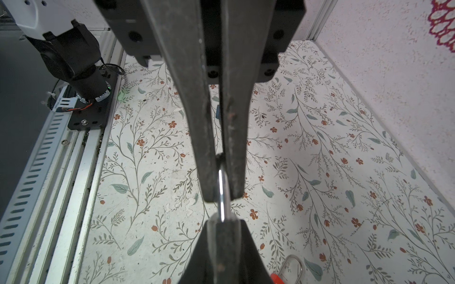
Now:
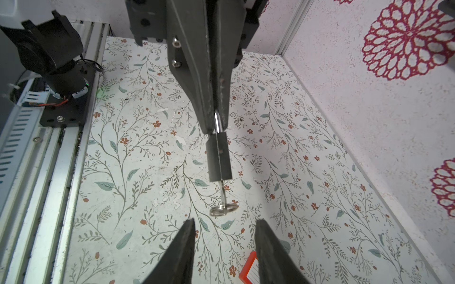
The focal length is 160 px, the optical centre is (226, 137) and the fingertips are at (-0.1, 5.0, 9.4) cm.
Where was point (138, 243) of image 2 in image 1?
[148, 251]
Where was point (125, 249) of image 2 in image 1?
[135, 256]
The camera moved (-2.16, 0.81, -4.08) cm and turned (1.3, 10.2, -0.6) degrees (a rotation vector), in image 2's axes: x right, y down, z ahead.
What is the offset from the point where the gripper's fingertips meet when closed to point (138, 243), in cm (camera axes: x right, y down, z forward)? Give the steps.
In image 1: (148, 251)
Lens distortion: small
Without the rotation = (148, 251) rotated by (-1.3, -10.2, 0.6) degrees = (106, 269)
Parallax in x = 106 − 138 = -32 px
Pixels from centre = 106 − 226 = -120 px
Depth = (focal length × move right − pixels from centre × move ahead) / parallax = (160 × (-2.16) − (-120) × (-4.08)) / (-32) = (-345.6 − 489.6) / (-32) = -835.2 / (-32) = 26.1 cm
Right of the camera ≈ -14.4 cm
Down from the camera ≈ 16.4 cm
From the fingertips = (right, down, depth) − fingertips = (-14.4, 16.4, 26.1) − (-0.1, 5.0, 9.4) = (-14.3, 11.4, 16.7) cm
Would the fingertips close on that exact spot? no
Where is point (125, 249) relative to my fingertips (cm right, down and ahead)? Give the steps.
In image 1: (135, 256)
Lens distortion: small
Without the rotation = (135, 256) rotated by (-1.3, -10.2, 0.6) degrees = (89, 277)
Parallax in x = 89 − 125 = -36 px
Pixels from centre = 89 − 226 = -137 px
Depth = (focal length × move right − pixels from centre × move ahead) / parallax = (160 × (-2.16) − (-137) × (-4.08)) / (-36) = (-345.6 − 558.96) / (-36) = -904.56 / (-36) = 25.1 cm
Right of the camera ≈ -15.9 cm
Down from the camera ≈ 16.7 cm
From the fingertips = (right, down, depth) − fingertips = (-15.9, 16.7, 25.1) − (-0.1, 5.0, 9.4) = (-15.8, 11.7, 15.7) cm
Would the fingertips close on that exact spot? no
